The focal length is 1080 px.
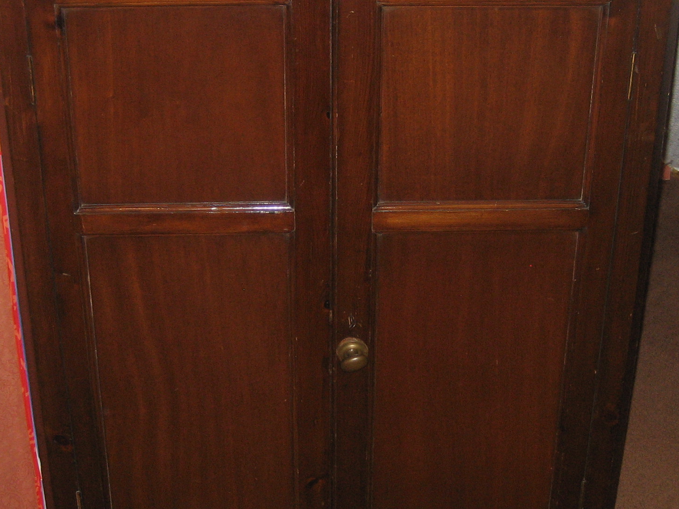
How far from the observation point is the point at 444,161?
65.7 inches

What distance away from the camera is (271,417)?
1.88 metres

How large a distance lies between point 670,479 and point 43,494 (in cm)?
134

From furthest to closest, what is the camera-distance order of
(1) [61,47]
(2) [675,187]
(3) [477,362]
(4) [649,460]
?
(2) [675,187]
(4) [649,460]
(3) [477,362]
(1) [61,47]

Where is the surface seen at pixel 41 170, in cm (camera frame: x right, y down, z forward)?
(-45, -13, 162)

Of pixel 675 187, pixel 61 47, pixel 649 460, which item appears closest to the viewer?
pixel 61 47

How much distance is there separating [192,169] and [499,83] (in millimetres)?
479

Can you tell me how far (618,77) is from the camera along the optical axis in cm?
162

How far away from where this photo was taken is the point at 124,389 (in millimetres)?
1827

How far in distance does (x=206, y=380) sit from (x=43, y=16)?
662 mm

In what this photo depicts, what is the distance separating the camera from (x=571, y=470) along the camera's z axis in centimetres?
196

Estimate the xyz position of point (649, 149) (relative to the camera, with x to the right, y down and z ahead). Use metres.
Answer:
(0.48, -0.16, 1.68)

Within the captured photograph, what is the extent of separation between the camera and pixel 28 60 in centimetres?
155

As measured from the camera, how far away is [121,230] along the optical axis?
1676 mm

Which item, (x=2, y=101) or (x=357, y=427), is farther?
(x=357, y=427)

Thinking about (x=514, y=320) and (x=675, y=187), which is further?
(x=675, y=187)

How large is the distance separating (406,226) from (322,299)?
186mm

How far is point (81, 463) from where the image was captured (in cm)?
188

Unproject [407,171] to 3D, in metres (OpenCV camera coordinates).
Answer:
(0.10, -0.13, 1.67)

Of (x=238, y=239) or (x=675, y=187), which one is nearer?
(x=238, y=239)

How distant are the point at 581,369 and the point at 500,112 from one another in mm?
497

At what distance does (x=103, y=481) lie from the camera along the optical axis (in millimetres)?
1910

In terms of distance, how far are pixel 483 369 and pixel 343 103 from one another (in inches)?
21.4
